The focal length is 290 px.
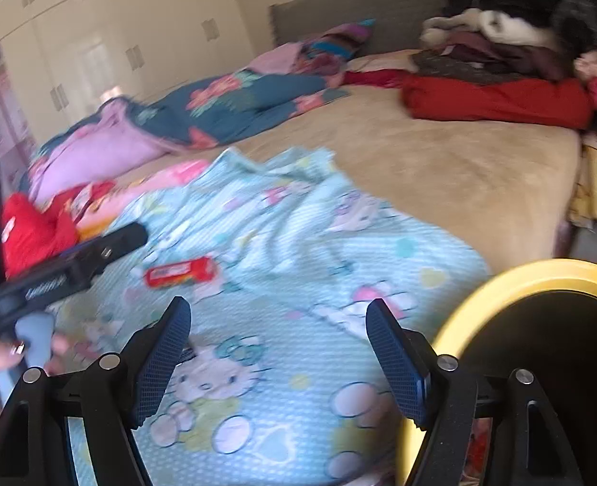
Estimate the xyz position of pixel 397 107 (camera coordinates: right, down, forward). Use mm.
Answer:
(296, -392, 761)

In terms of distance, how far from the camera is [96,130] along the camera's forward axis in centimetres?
102.7

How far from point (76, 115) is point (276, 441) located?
294.0 centimetres

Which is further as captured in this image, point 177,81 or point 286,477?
point 177,81

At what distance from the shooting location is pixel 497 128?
49.1 cm

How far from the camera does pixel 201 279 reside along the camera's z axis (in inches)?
13.44

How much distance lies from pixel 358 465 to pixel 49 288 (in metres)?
0.249

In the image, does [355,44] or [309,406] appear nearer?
[309,406]

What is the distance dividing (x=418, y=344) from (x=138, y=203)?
0.586 metres

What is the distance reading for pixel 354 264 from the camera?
0.292 m

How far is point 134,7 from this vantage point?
1736mm

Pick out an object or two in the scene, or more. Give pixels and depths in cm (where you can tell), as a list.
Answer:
- yellow-rimmed black bin (568, 278)
- red snack wrapper (180, 273): 33.1 cm

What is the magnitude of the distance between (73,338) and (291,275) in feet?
1.033

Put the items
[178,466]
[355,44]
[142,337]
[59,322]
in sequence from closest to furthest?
[142,337] < [178,466] < [59,322] < [355,44]

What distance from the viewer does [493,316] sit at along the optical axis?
19.3cm

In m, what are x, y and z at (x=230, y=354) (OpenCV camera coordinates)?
(-0.060, 0.101, 0.247)

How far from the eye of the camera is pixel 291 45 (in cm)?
130.4

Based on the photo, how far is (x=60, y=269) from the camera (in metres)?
0.118
